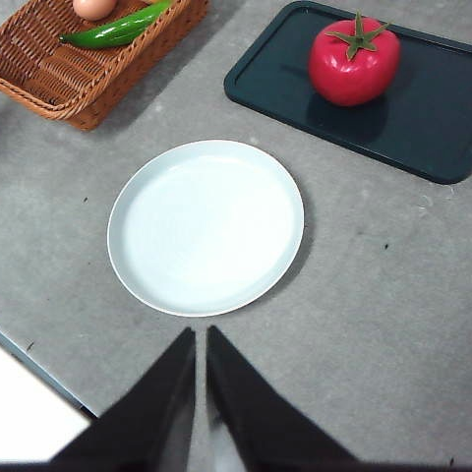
**Please work out how wide the empty pale grey plate is. Answer in a sentence.**
For the empty pale grey plate, the width is 18.6 cm.

**In terms of distance to the camera, which is greater: the brown wicker basket or the empty pale grey plate? Answer in a sentence.**
Of the brown wicker basket and the empty pale grey plate, the one sitting further away is the brown wicker basket.

**Work out how far the tomato is from the camera's viewpoint. Answer in a sentence.**
The camera is separated from the tomato by 39.8 cm.

**please estimate depth for the dark flat tray
Answer in a sentence.**
The dark flat tray lies at roughly 42.4 cm from the camera.

